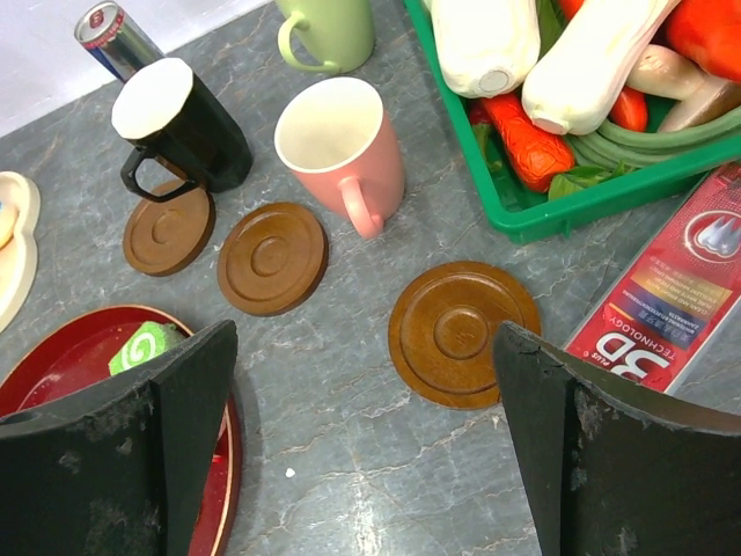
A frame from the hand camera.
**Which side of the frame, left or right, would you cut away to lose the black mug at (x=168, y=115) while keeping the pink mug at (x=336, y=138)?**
left

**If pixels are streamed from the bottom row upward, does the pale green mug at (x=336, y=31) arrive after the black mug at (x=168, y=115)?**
yes

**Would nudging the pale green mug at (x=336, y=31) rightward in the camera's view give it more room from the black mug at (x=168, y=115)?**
yes

